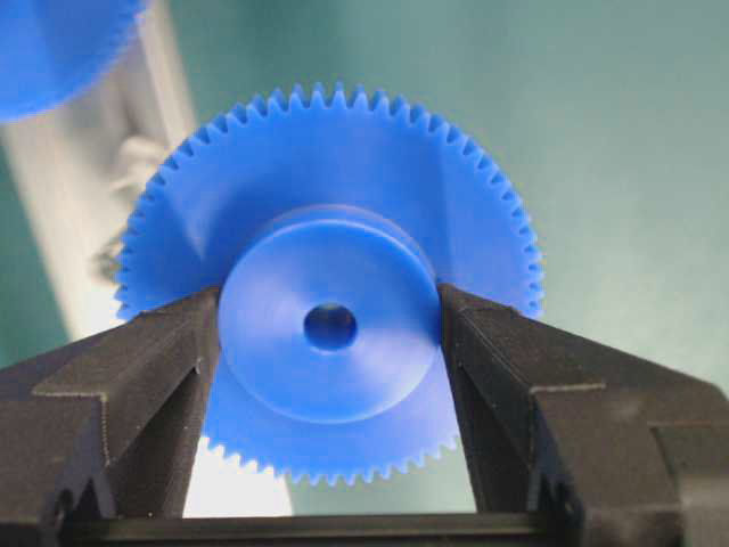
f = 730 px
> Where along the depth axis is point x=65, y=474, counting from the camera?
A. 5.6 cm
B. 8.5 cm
B
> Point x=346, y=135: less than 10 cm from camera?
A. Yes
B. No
B
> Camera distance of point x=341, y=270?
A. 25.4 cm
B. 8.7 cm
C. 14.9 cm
C
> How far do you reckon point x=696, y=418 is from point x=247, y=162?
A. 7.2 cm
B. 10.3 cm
B
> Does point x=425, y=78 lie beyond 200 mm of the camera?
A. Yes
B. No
A
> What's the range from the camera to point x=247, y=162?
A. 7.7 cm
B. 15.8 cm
B
